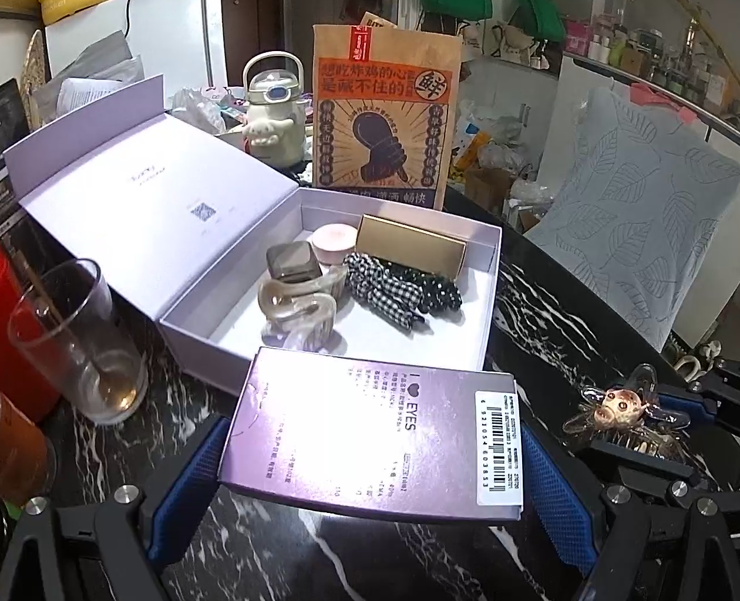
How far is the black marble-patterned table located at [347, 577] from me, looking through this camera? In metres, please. 0.163
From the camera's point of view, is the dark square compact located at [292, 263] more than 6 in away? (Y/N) Y
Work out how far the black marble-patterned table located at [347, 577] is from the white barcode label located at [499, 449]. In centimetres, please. 14.4
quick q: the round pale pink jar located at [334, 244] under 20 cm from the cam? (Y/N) N
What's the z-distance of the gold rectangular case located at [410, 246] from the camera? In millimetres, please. 324
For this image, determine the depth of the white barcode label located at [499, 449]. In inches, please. 3.8
